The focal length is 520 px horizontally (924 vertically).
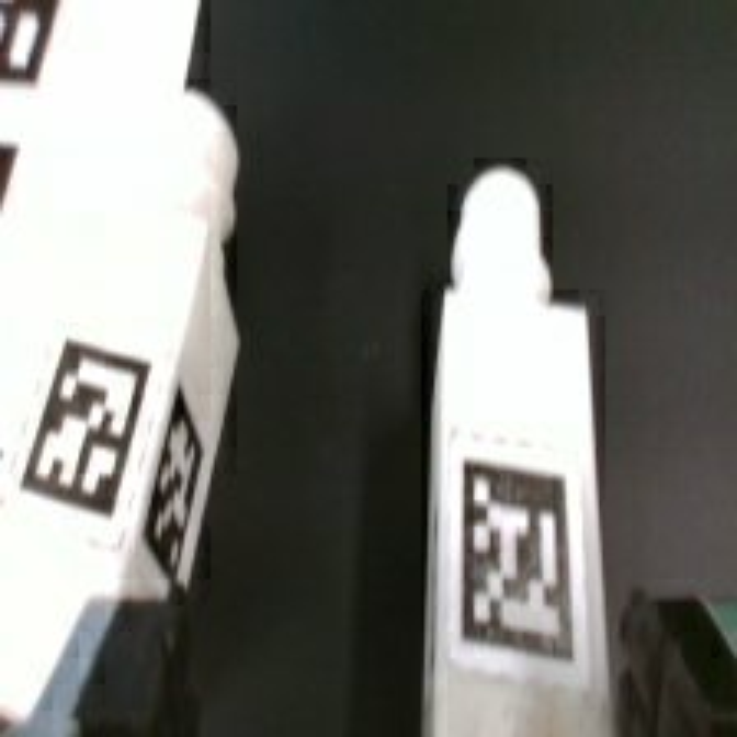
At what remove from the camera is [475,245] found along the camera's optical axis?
0.401 feet

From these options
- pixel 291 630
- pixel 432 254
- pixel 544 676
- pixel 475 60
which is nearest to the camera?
pixel 544 676

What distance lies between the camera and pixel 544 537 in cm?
9.6

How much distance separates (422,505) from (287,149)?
7.6 cm

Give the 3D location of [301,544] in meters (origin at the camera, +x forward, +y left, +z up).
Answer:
(0.127, 0.018, -0.025)

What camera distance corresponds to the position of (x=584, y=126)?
16.4cm

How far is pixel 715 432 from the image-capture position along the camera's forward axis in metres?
0.136

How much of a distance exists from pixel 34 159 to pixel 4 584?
0.306 feet

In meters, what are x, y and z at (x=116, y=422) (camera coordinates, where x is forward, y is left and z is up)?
(0.103, 0.051, -0.007)

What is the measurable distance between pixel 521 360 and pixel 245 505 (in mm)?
70

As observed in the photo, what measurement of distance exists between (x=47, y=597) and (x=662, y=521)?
0.135 metres

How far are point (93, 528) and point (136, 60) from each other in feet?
0.345

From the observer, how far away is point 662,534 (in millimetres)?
128

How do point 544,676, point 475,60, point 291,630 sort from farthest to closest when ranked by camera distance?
point 475,60
point 291,630
point 544,676

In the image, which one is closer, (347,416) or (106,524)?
(106,524)

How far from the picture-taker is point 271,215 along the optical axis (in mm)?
155

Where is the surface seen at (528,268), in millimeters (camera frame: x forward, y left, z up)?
(118, -35, 12)

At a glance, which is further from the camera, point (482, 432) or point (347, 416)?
point (347, 416)

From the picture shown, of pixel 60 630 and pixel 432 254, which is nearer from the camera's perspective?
pixel 60 630

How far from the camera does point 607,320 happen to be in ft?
0.476

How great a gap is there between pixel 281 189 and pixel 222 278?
0.037 m

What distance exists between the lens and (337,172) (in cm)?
15.9

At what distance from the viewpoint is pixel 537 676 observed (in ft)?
0.292
